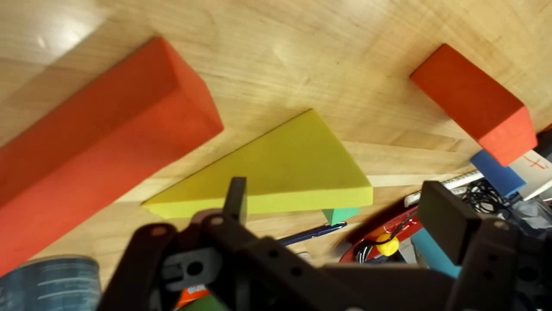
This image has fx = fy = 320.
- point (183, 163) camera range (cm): 22.1
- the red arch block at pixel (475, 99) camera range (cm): 22.2
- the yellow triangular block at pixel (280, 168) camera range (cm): 21.8
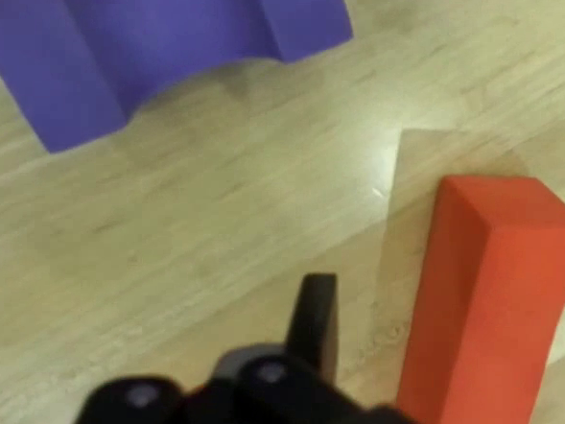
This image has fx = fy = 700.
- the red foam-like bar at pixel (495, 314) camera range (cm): 21.1
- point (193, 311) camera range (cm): 23.8
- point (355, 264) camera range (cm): 24.2
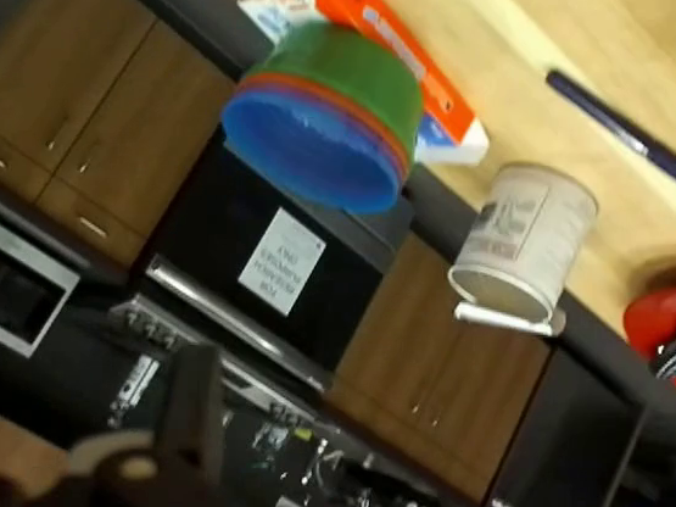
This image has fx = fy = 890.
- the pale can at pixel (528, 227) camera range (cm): 60.0
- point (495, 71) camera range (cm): 54.8
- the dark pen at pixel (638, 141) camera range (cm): 53.2
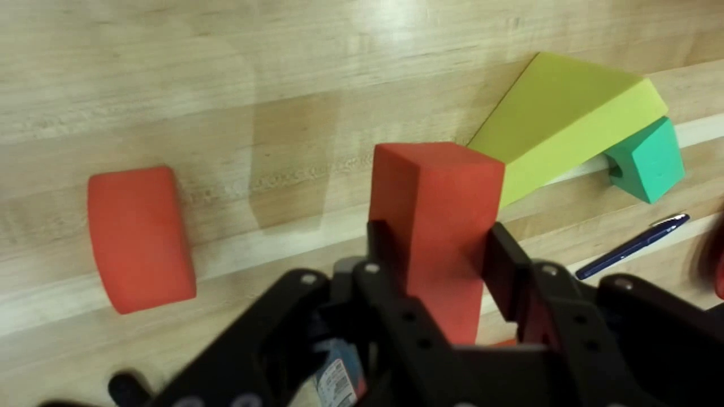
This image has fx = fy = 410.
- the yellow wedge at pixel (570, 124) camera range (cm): 23.1
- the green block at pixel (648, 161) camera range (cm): 30.8
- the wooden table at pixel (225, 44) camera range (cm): 19.7
